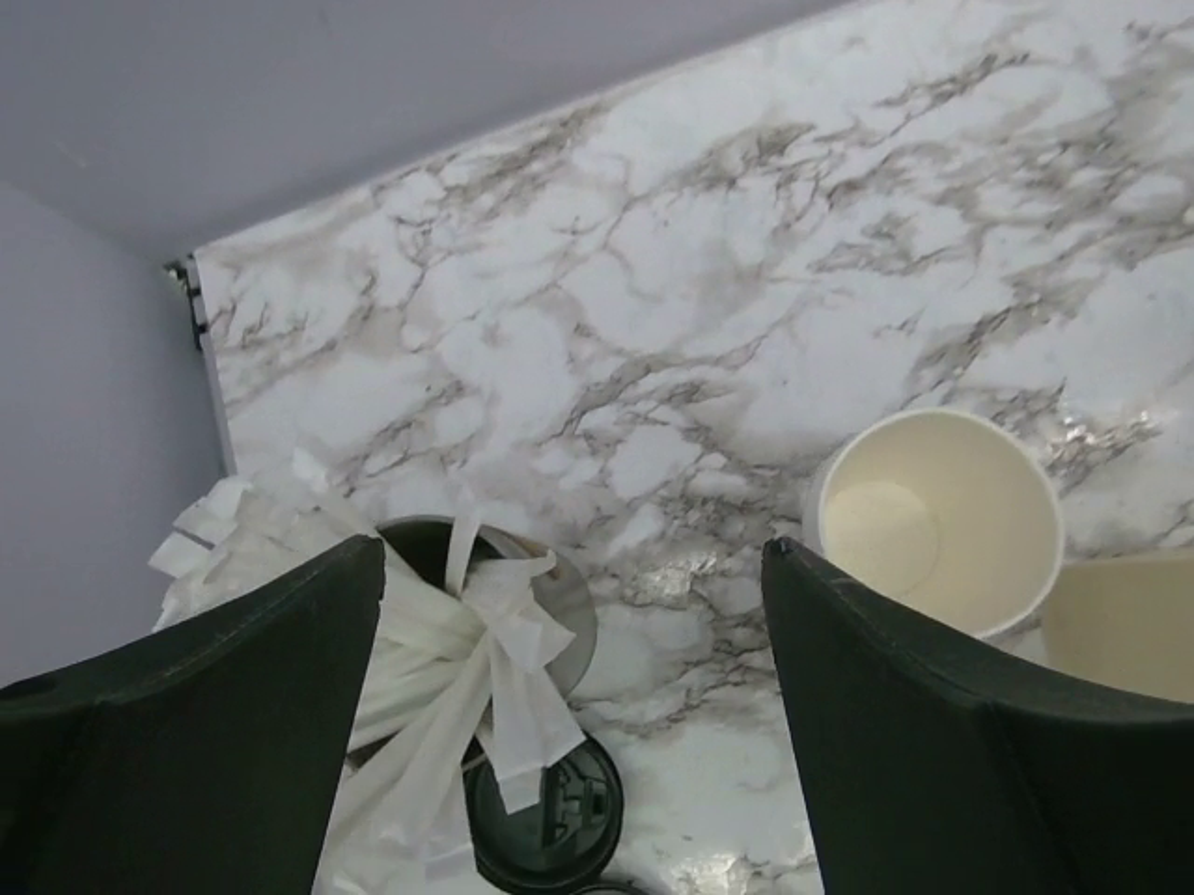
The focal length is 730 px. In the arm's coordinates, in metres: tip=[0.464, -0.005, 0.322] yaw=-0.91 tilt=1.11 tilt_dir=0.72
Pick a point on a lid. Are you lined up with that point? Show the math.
Lid: pixel (553, 847)
Going straight down, the gripper lands at: (657, 602)
Error right in the picture ≈ -0.060 m
Error up in the picture ≈ -0.134 m
Picture right, in the arm's axes = (cos(yaw), sin(yaw)) = (cos(-0.91), sin(-0.91)) = (0.614, -0.790)
Picture up, in the arm's axes = (-sin(yaw), cos(yaw)) = (0.790, 0.614)
Move = error right × picture right + error up × picture up = -0.060 × (0.614, -0.790) + (-0.134) × (0.790, 0.614) = (-0.143, -0.035) m
Target = tip + move = (0.464, -0.005) + (-0.143, -0.035) = (0.321, -0.040) m
Length of the move = √((-0.143)² + (-0.035)²) = 0.147 m
Lined up (within 0.02 m)? 0.147 ≥ 0.02, so no
